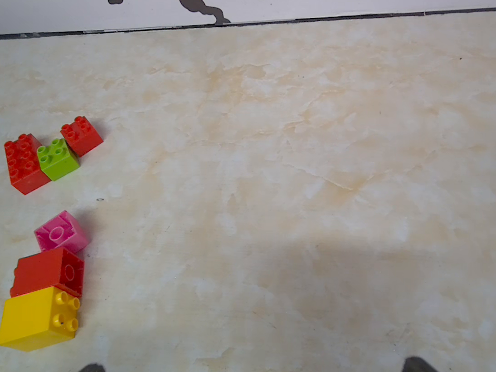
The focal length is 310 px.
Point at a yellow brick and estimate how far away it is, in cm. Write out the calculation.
Position in the image: (40, 322)
Edges: (30, 292), (45, 346)
Size in pixels = √((45 - 30)² + (346 - 292)²) = 56 px
Physical size ≈ 4.1 cm
Distance = focal length · physical size / size in pixels = 310 · 4.1 / 56 = 22.7 cm
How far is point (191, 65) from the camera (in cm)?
41.9
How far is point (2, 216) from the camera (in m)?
0.322
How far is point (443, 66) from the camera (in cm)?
36.1
